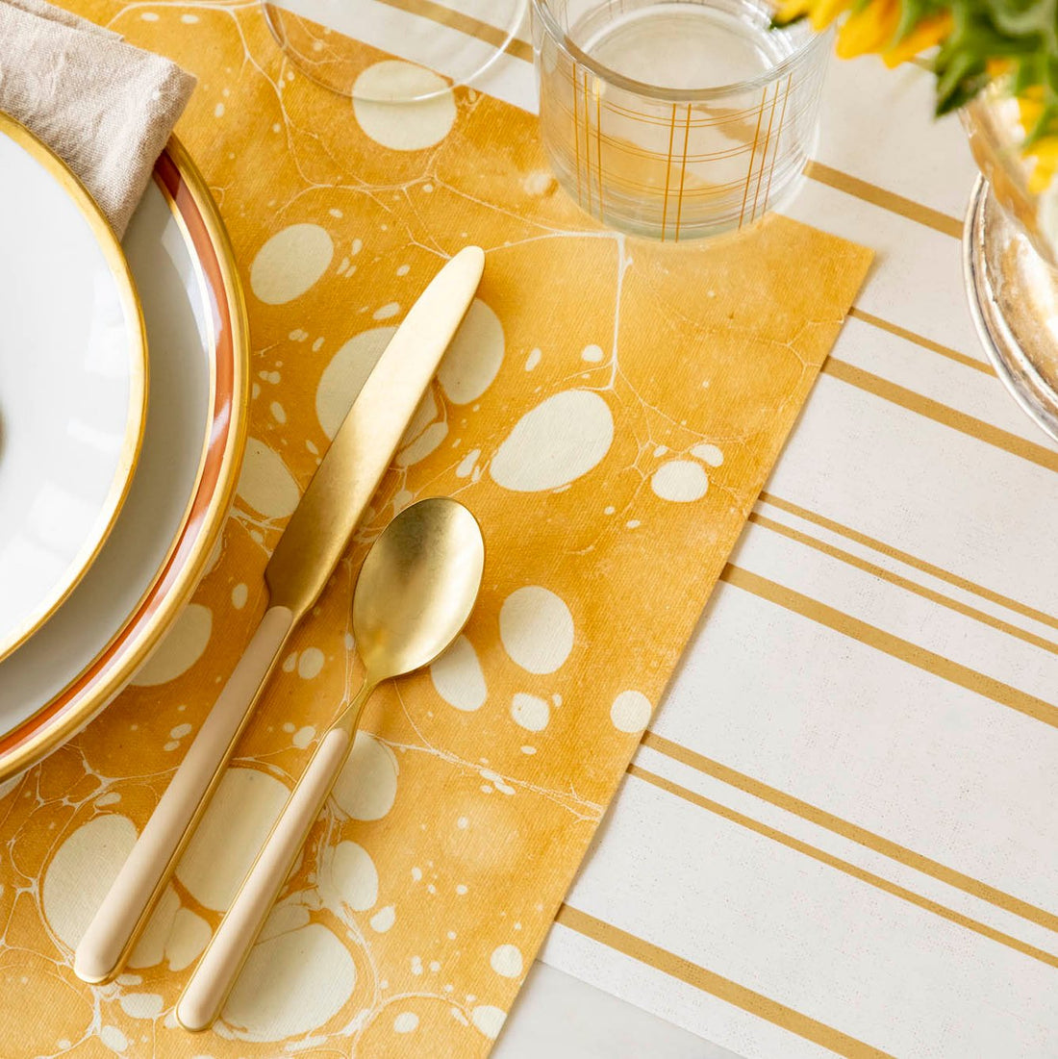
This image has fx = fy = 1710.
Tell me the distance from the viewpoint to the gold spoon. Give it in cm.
48.5
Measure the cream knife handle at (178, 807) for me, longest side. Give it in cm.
11.5
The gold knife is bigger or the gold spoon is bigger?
gold knife
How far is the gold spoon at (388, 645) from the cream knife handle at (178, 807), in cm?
7.3
